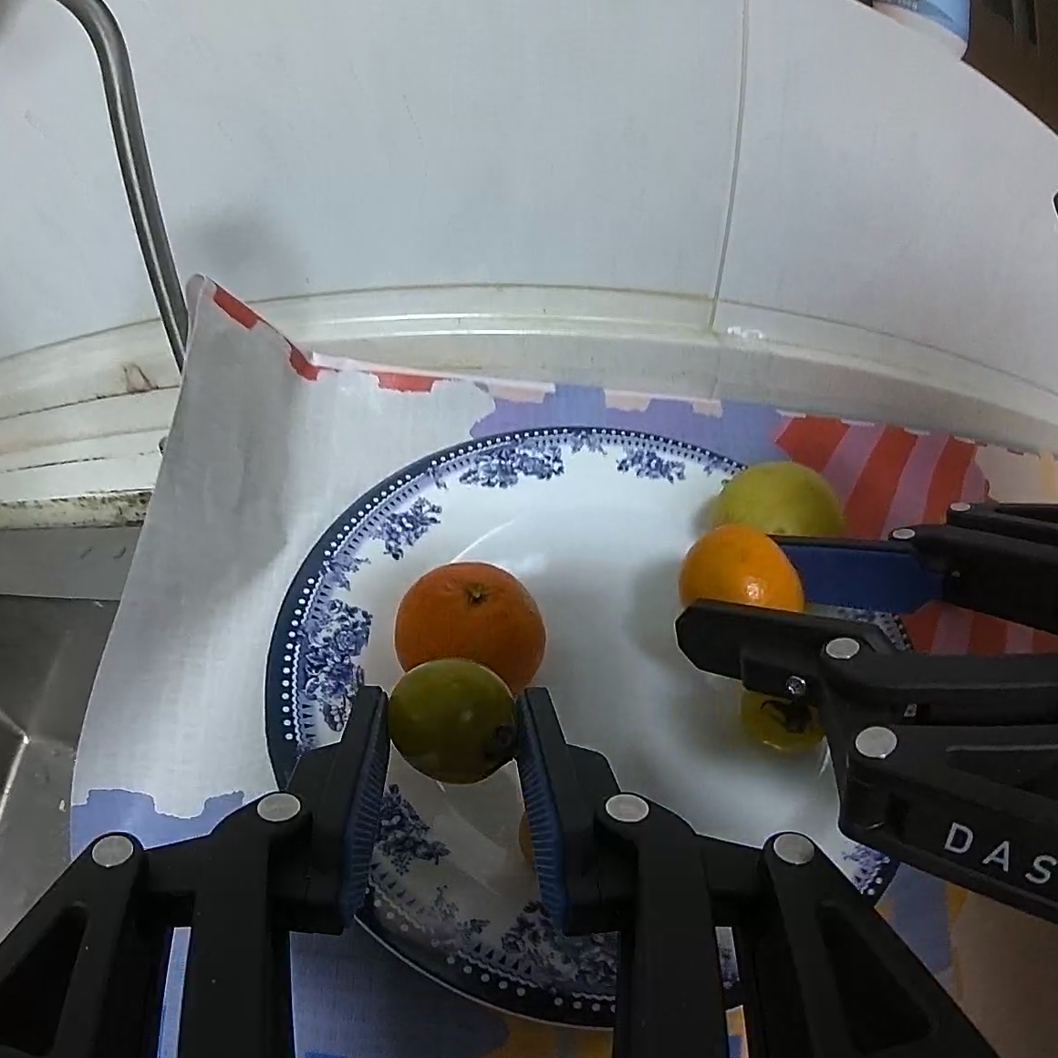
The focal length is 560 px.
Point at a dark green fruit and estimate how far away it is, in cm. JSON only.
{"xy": [450, 713], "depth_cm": 10.8}
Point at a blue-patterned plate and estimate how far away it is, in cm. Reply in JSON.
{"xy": [592, 515], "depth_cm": 21.1}
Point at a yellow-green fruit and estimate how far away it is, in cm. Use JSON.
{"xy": [779, 495], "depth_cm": 15.8}
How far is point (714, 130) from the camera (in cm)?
17.1
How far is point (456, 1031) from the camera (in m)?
0.099
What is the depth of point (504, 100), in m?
0.173
